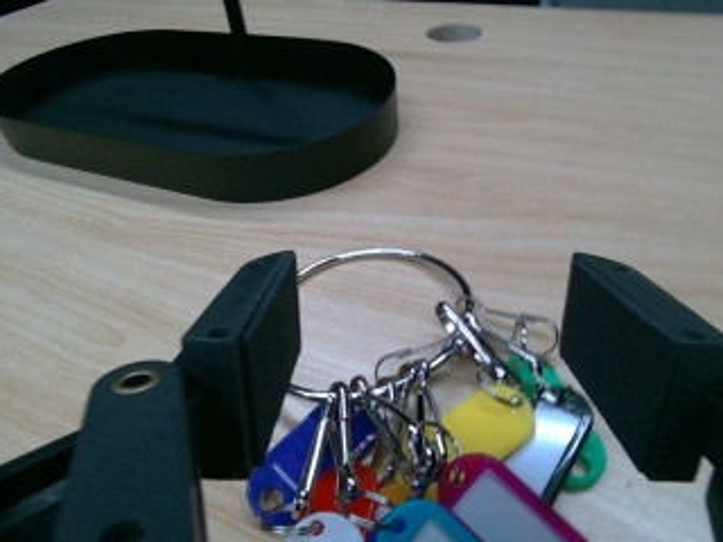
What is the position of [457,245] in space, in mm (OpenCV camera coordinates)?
(45, -12, 226)

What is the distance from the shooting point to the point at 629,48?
377mm

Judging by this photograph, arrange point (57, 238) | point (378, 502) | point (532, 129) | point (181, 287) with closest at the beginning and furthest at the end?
point (378, 502) → point (181, 287) → point (57, 238) → point (532, 129)

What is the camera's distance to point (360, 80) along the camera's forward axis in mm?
349

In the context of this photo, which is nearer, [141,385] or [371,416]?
[141,385]

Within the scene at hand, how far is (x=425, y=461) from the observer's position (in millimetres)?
130

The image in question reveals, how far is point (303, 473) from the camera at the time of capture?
0.474 feet

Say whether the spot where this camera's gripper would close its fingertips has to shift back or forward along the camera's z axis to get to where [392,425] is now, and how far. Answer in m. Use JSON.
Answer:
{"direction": "forward", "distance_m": 0.036}

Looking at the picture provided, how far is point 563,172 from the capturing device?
0.26 m

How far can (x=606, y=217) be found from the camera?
230mm

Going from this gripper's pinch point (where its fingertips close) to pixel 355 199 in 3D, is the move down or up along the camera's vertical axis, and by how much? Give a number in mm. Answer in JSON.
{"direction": "up", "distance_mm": 44}

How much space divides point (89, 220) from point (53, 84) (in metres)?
0.20

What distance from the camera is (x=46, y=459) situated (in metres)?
0.07

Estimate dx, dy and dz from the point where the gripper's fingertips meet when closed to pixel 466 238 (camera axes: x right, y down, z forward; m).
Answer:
(0.034, -0.022, 0.118)

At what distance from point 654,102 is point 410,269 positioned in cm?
22.2

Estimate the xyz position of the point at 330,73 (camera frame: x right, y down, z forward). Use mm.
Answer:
(-22, -146, 363)

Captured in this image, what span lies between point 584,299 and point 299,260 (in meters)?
0.15

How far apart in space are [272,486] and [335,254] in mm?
111

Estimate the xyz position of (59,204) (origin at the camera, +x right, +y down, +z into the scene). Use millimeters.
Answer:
(-169, -38, 286)

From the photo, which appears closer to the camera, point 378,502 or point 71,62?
point 378,502

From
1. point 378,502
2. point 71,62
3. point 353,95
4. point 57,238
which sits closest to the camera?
point 378,502

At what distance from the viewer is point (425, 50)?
41.0cm

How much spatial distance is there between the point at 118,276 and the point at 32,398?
0.213 ft

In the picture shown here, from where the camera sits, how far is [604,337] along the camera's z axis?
0.280ft

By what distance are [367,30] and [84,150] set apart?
0.28m

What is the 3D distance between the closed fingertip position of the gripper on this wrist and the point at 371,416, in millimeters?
54

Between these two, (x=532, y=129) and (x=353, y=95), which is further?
(x=353, y=95)
